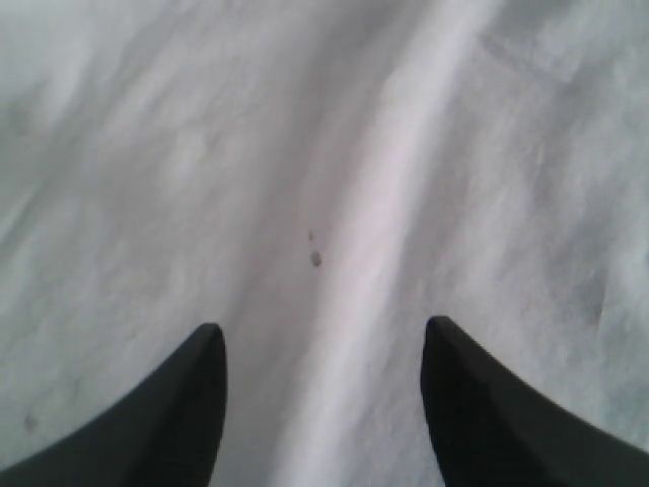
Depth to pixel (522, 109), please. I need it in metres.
roughly 0.167m
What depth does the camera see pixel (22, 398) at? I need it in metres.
roughly 0.167m
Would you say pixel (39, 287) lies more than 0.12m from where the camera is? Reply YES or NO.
YES
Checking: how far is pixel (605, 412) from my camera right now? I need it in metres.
roughly 0.147m
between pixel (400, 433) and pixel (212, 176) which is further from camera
pixel (212, 176)
